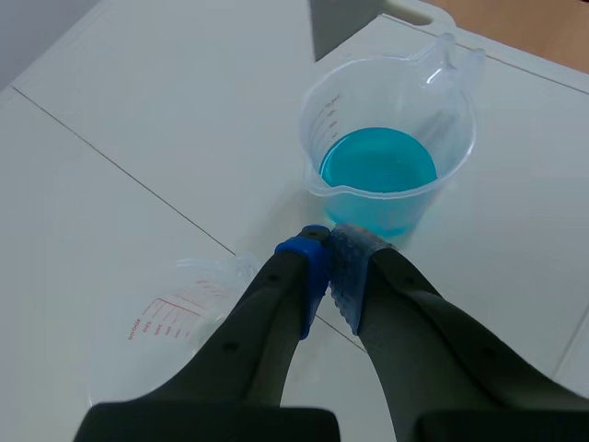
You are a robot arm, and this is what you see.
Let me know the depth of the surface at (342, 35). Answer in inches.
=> 13.0
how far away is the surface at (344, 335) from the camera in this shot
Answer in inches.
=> 9.3
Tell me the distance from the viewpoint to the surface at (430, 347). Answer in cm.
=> 7.4
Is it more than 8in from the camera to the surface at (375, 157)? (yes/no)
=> Yes.
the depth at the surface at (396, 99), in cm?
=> 23.3
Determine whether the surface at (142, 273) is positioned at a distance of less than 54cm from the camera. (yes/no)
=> Yes.
